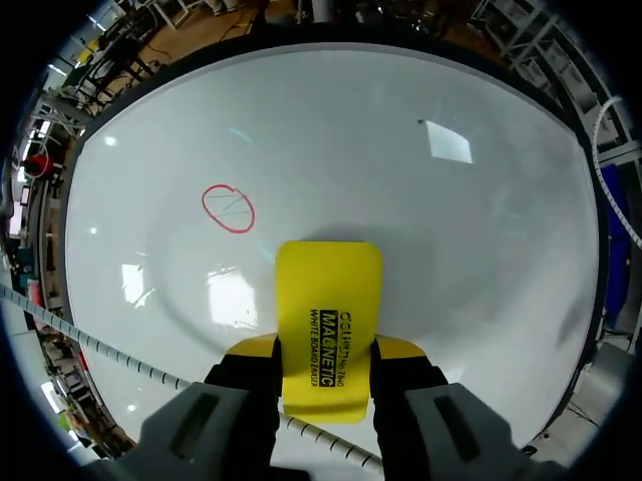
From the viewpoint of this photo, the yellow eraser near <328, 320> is 8.9 centimetres away.
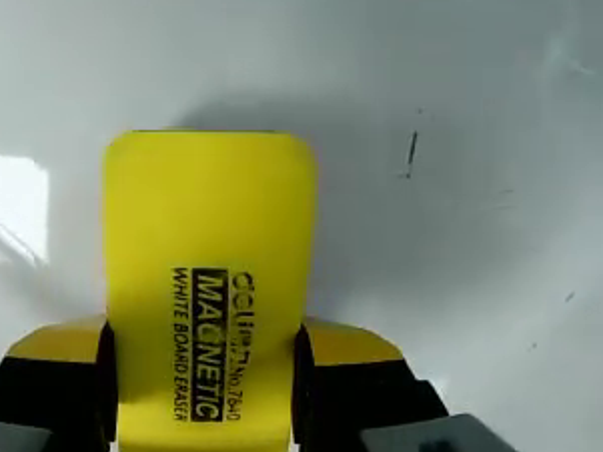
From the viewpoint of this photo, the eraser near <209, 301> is 9.2 centimetres away.
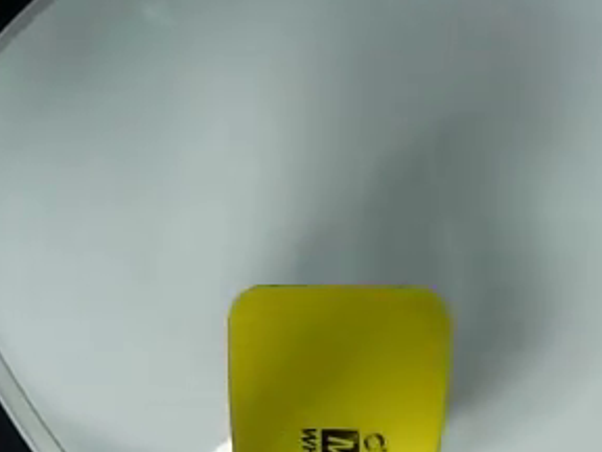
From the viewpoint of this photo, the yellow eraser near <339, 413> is 8.4 centimetres away.
